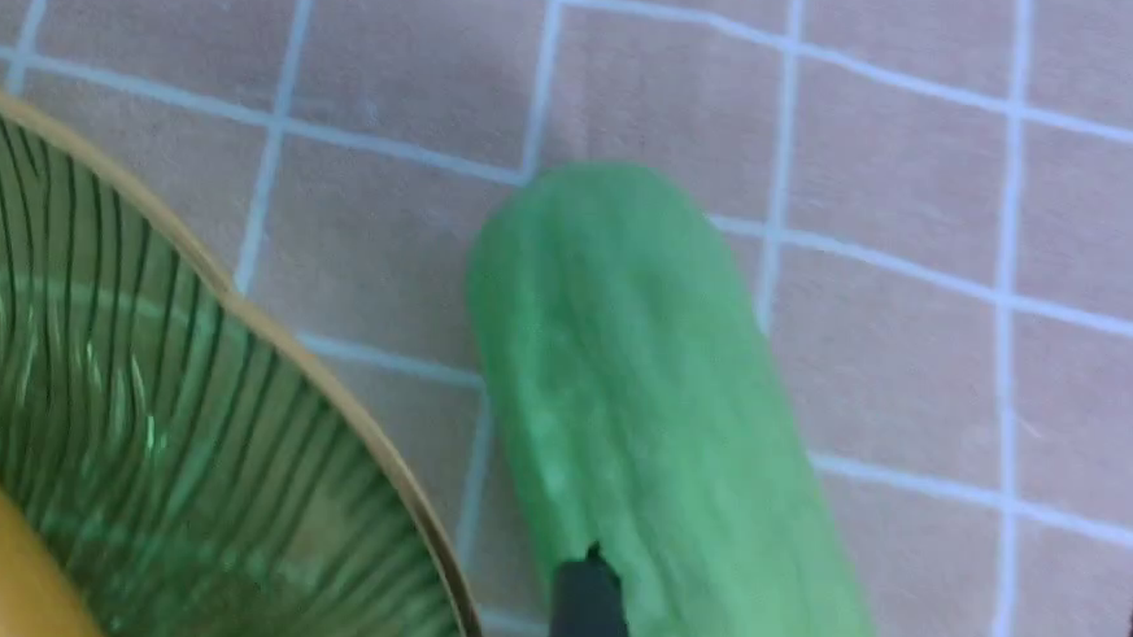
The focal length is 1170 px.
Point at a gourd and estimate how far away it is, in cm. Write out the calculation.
Location: (671, 462)
Edges: (538, 558), (808, 458)
Size in the image = √((808 - 538)² + (558 - 458)²) = 288 px
Real size ≈ 4.4 cm
Depth = focal length × real size / size in the image = 1170 × 4.4 / 288 = 17.9 cm
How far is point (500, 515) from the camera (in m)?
0.209
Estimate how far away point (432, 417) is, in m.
0.211
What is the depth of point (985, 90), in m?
0.237
